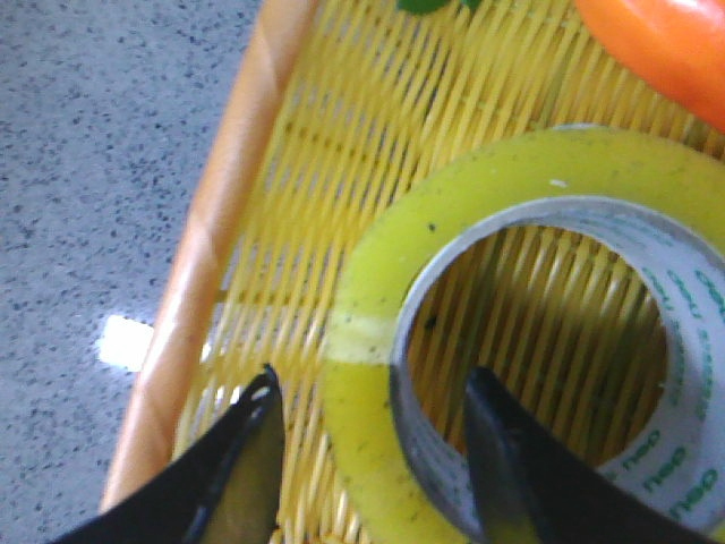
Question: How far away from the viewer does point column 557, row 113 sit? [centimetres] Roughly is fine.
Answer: 18 cm

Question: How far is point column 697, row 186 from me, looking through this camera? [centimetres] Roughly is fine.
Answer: 12 cm

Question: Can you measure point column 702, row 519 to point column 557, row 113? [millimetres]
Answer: 118 mm

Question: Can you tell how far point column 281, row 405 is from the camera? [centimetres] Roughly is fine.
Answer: 11 cm

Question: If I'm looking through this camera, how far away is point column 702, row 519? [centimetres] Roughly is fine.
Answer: 12 cm

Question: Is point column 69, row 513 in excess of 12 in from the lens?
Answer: no

